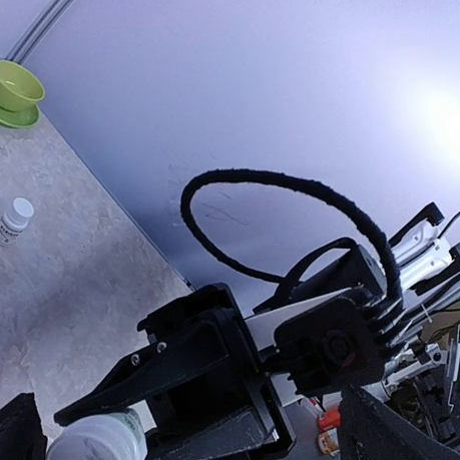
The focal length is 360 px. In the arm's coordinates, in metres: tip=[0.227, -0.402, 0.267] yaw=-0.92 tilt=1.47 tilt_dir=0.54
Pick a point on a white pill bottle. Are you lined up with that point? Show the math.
White pill bottle: pixel (100, 446)
Spot straight below the gripper: (130, 438)
Offset right in the image ≈ -0.014 m
Offset up in the image ≈ -0.008 m
Image right, in the arm's axes = (cos(yaw), sin(yaw)) = (cos(-0.92), sin(-0.92)) = (0.606, -0.796)
Image up, in the arm's axes = (-sin(yaw), cos(yaw)) = (0.796, 0.606)
Move = offset right · image right + offset up · image up = -0.014 · (0.606, -0.796) + (-0.008) · (0.796, 0.606) = (-0.015, 0.006) m
Target = tip + move = (0.227, -0.402) + (-0.015, 0.006) = (0.212, -0.396) m
Distance to move = √((-0.015)² + 0.006²) = 0.016 m
Lined up (within 0.02 m)? 0.016 < 0.02, so yes
